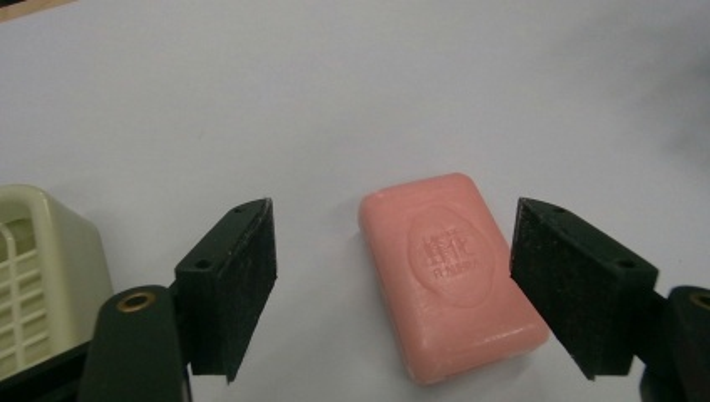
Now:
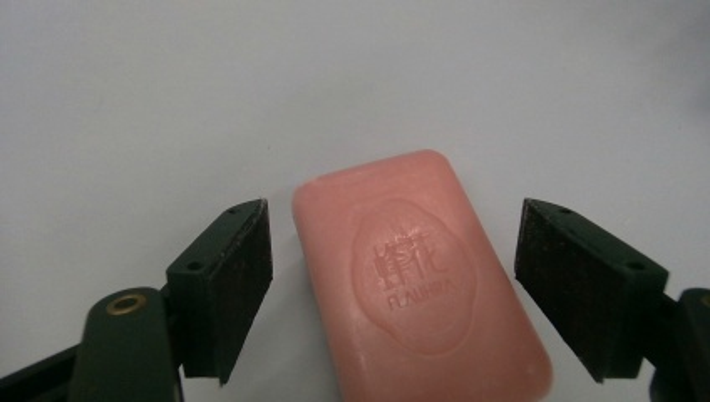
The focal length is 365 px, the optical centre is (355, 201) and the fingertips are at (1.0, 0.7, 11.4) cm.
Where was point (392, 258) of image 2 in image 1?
[436, 245]
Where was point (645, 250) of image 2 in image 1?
[633, 249]
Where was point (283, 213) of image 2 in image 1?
[353, 214]
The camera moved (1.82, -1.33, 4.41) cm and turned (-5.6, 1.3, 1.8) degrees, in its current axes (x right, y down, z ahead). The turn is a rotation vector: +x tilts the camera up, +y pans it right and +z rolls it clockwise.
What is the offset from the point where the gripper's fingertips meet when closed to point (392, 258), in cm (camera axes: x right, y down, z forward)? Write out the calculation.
Match in image 1: (436, 245)
Lens distortion: small
With the camera's turn undone = (436, 245) rotated by (5.6, -1.3, -1.8) degrees = (428, 207)
Parallax in y = 207 - 258 = -51 px
Pixels from centre = 207 - 201 = 6 px
Depth = (focal length · move down - pixels from centre · move ahead) / parallax = (365 · (-1.33) - 6 · 4.41) / (-51) = (-485.45 - 26.46) / (-51) = -511.91 / (-51) = 10.0 cm
Right of the camera = (x - centre x) · depth / focal length = (392 - 355) · 10.0 / 365 = 1.0 cm
Down from the camera = (y - centre y) · depth / focal length = (258 - 201) · 10.0 / 365 = 1.6 cm
Offset = (right, down, depth) - fingertips = (1.0, 1.6, 10.0) - (1.0, 0.7, 11.4) = (0.0, 0.9, -1.4) cm
Between the fingers? yes
